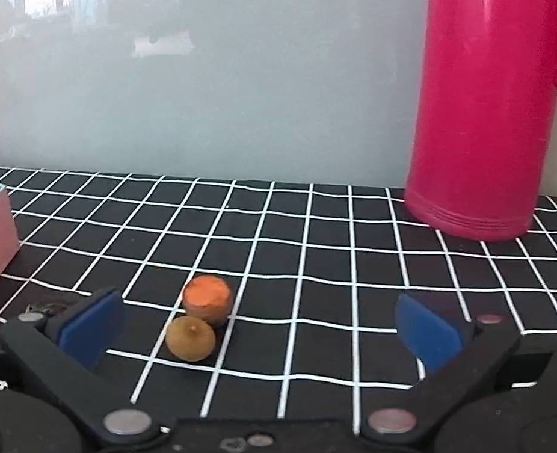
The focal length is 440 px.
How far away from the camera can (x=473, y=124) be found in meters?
0.34

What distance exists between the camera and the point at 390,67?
425mm

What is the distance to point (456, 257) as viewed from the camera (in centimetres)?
34.6

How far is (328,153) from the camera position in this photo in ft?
1.55

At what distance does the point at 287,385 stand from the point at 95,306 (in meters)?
0.15

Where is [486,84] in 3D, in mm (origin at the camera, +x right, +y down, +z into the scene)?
(168, -110, 319)

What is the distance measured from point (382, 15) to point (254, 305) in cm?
30.5

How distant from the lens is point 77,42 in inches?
17.31

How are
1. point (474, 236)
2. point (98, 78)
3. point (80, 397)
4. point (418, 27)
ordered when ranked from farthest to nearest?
1. point (98, 78)
2. point (418, 27)
3. point (474, 236)
4. point (80, 397)

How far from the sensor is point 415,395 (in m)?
0.07

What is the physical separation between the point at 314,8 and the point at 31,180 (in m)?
0.36

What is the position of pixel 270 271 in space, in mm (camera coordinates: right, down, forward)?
(-6, 33, 328)

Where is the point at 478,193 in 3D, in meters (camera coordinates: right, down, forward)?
(0.171, -0.026, 0.356)

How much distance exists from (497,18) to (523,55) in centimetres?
3.5

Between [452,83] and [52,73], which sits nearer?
[452,83]

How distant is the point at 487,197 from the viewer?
35.4 cm

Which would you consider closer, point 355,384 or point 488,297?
point 355,384

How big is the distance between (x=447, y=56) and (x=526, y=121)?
8.6cm

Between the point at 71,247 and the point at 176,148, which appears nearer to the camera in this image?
the point at 71,247

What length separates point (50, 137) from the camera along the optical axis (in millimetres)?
496

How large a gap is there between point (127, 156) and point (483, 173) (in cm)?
38.1

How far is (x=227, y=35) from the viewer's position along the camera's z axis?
0.43m

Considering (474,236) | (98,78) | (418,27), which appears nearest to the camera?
(474,236)
